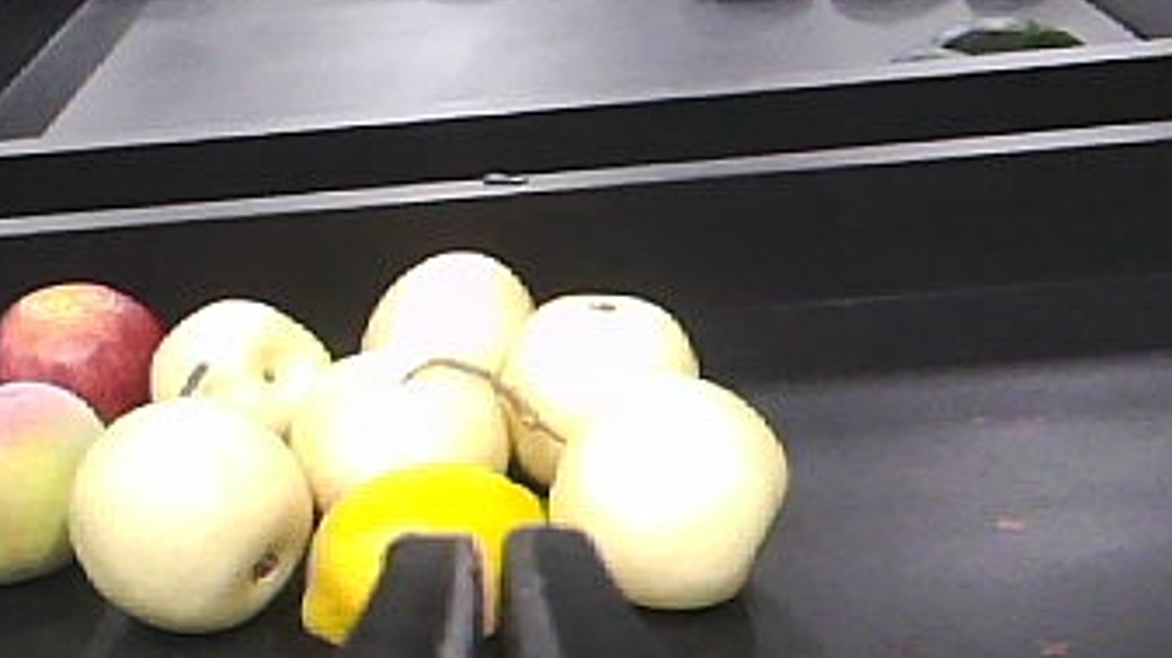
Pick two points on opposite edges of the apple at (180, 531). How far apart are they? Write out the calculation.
Physical size ≈ 8.0 cm
Edge pixels: (138, 618), (240, 412)
Apparent size = √((240 − 138)² + (618 − 412)²) = 230 px
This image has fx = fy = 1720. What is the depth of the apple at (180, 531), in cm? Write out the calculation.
Distance from the camera = focal length × physical size / apparent size = 1720 × 8.0 / 230 = 59.8 cm
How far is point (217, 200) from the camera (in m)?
0.936
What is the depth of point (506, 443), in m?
0.661
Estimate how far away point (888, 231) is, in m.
0.823
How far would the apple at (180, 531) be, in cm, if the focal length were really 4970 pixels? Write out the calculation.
Distance from the camera = focal length × physical size / apparent size = 4970 × 8.0 / 230 = 172.9 cm
